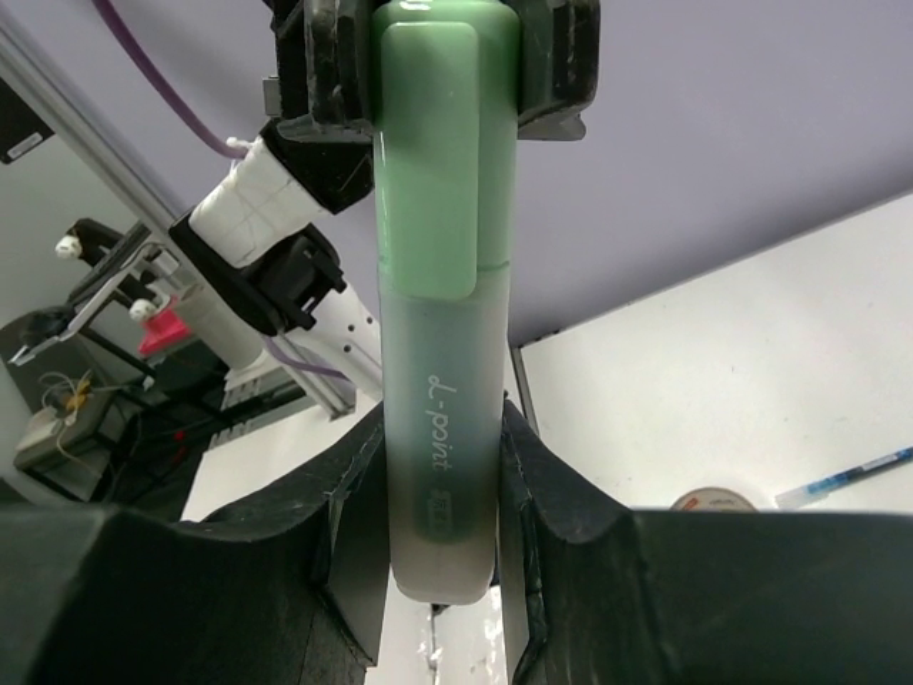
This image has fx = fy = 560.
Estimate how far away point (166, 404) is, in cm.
264.4
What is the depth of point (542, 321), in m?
0.875
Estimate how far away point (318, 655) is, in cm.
7.3
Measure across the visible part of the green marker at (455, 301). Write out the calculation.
True size ≈ 2.3 cm
Endpoints: (381, 301), (507, 301)
Apparent size = 507 − 381 = 126 px
